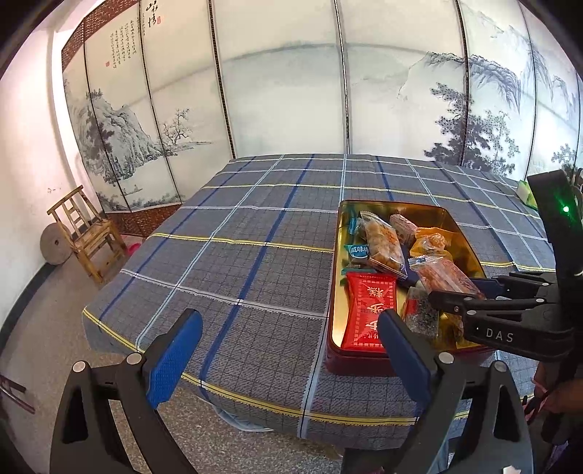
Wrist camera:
**Question:** how far away is the blue-grey plaid cloth at (237,255) from the camera in this shot
**Answer:** 323 mm

**Question:** how far away is the painted folding screen at (284,91) from the camera in this shot
**Answer:** 706 mm

**Question:** how far away is the point at (359,285) from the camera in this shot
**Answer:** 231 mm

**Question:** how far away is the point at (128,209) from the camera in this shot
**Answer:** 1344 mm

**Question:** how far away is the point at (272,437) from the camera in this shot
**Answer:** 497 mm

**Question:** how far away is the point at (196,201) from the camera in this shot
**Answer:** 502 mm

